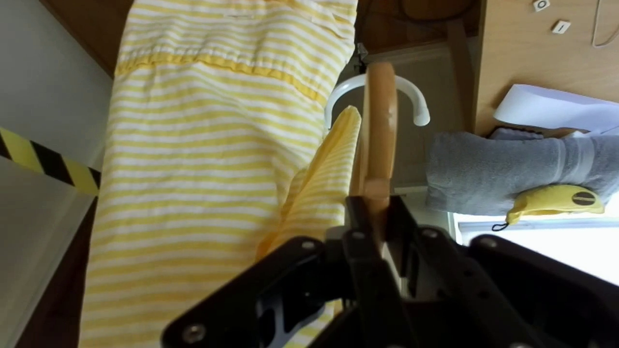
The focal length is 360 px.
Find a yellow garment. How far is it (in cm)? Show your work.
Pixel: (202, 183)
Edge pixels: (104, 157), (290, 184)
Span in the image = √((290 - 104)² + (184 - 157)²) = 188 px
Physical span ≈ 10.3 cm
Depth = focal length × physical span / span in the image = 360 × 10.3 / 188 = 19.7 cm
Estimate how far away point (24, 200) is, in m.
1.316
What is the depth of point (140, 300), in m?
0.161
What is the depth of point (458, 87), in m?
1.141
